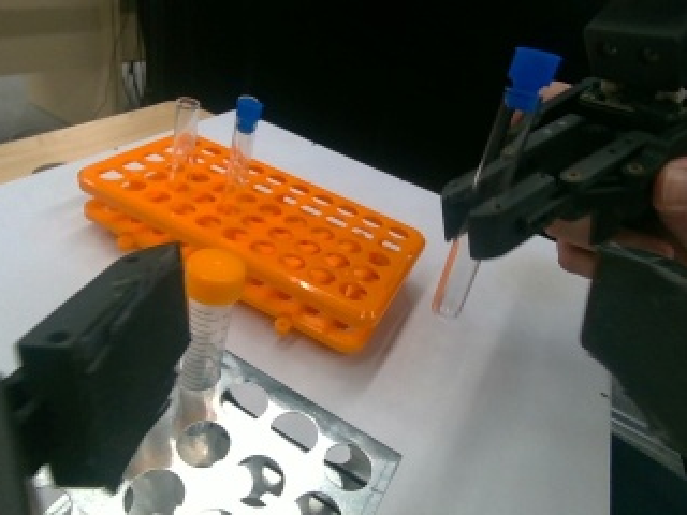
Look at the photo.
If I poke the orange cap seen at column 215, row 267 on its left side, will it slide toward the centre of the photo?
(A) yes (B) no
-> A
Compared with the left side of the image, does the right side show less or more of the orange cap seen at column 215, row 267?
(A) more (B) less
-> B
